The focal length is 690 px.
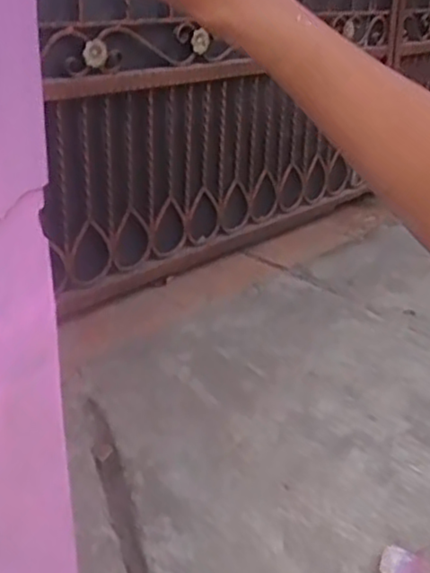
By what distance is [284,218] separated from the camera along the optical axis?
2068 mm

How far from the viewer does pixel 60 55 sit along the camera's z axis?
1330 millimetres

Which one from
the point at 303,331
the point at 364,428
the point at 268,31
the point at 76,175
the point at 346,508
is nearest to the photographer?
the point at 268,31

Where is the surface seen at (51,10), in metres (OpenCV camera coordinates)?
(-0.324, -0.546, 1.326)

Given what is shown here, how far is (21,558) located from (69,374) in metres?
0.790

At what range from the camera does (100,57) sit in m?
1.409

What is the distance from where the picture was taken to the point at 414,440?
1.289 meters

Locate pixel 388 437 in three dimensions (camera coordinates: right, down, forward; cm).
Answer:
(31.9, 27.4, 128.7)

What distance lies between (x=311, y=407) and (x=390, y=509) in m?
0.281

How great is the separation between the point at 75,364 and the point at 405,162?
1170 mm

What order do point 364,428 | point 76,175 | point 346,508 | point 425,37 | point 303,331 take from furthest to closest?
point 425,37, point 303,331, point 76,175, point 364,428, point 346,508

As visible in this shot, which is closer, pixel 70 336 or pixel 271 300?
pixel 70 336

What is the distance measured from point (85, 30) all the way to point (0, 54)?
0.981 metres

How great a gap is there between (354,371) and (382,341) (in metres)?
0.151

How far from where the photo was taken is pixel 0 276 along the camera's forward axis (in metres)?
0.537

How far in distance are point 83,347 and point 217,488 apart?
0.476m

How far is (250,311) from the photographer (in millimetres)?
1686

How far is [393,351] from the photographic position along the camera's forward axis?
5.049ft

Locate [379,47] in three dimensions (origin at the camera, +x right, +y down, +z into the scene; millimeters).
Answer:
(551, -801, 2206)

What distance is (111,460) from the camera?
1.258m

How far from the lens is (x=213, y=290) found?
1.774 meters

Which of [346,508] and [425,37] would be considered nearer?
[346,508]
